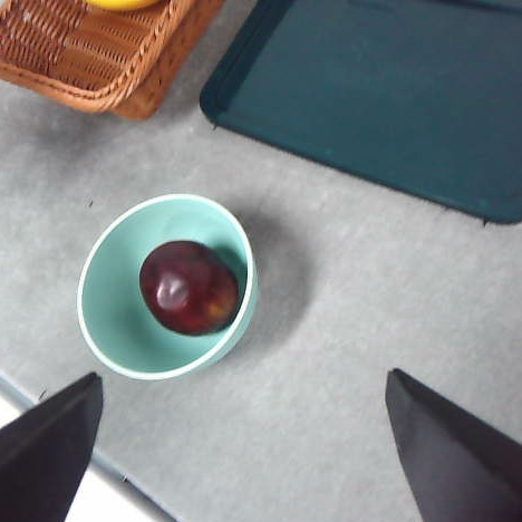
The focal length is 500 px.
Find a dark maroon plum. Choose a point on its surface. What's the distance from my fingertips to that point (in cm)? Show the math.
Where the fingertips would meet: at (248, 386), depth ≈ 12.3 cm
Dark maroon plum: at (189, 289), depth ≈ 30.2 cm
Forward = object depth − fingertip depth = 30.2 − 12.3 = 17.9 cm
Right of the fingertips ≈ -3.4 cm
Down from the fingertips ≈ -1.6 cm
Distance = √(forward² + right² + down²) = √(17.9² + (-3.4)² + (-1.6)²) = 18.3 cm
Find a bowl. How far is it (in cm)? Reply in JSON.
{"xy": [122, 334], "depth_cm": 32.7}
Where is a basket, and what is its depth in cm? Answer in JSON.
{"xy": [93, 58], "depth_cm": 47.1}
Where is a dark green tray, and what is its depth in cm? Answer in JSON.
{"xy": [454, 105], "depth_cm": 34.1}
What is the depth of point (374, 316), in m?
0.314
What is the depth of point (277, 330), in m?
0.332
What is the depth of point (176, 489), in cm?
31.9
